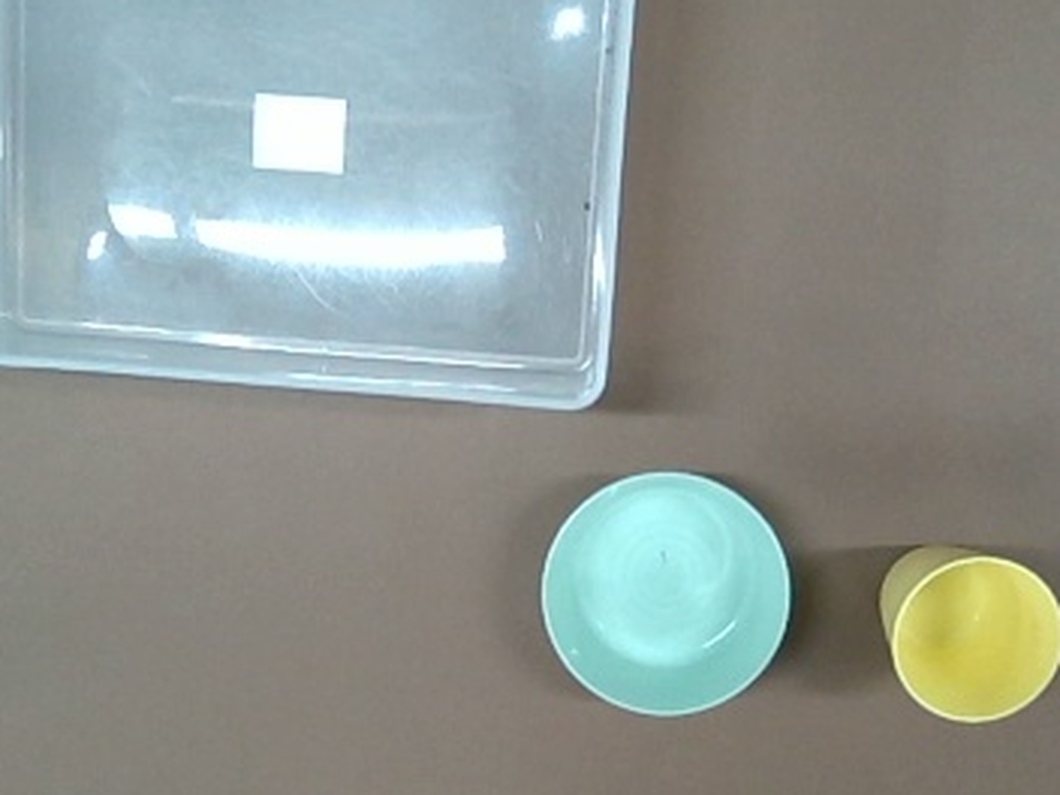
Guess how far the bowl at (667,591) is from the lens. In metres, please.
0.606 m.
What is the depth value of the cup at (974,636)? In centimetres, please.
58.0 cm.
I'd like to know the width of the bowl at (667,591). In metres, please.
0.125 m.
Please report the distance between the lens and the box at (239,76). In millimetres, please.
572 mm.
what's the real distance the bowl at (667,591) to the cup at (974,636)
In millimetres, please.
156 mm.
